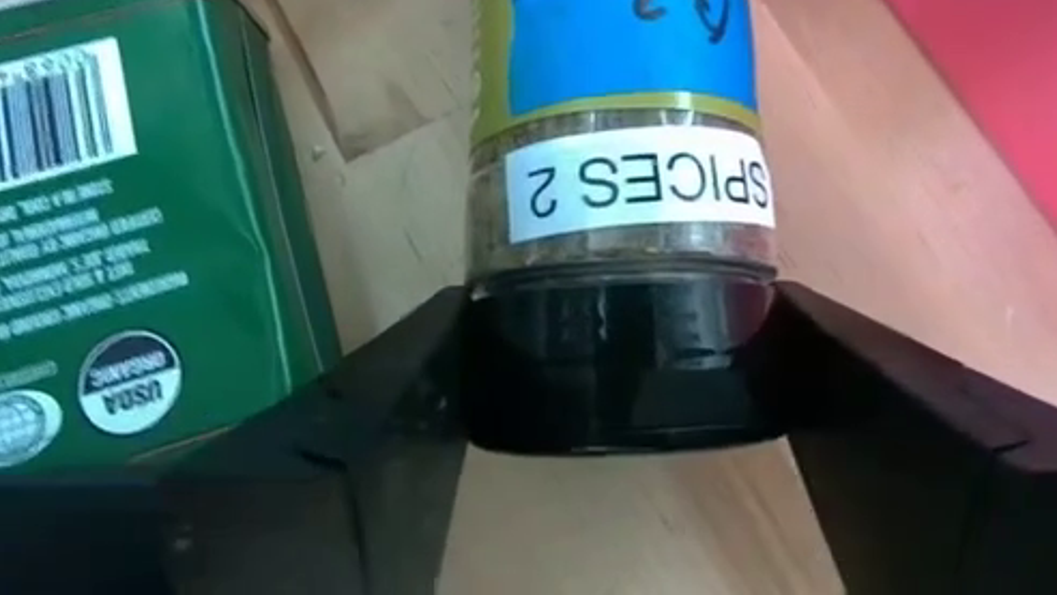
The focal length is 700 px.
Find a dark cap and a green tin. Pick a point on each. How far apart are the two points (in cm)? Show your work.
Dark cap: pixel (621, 364), depth ≈ 8.7 cm
Green tin: pixel (67, 230), depth ≈ 9.4 cm
Difference across the image ≈ 7.6 cm
Depth difference = 9.4 − 8.7 = 0.7 cm
Distance = √(difference across the image² + depth difference²) = √(7.6² + 0.7²) = 7.6 cm
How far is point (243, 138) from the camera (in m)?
0.102
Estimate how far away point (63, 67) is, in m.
0.099
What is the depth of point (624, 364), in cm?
8.7
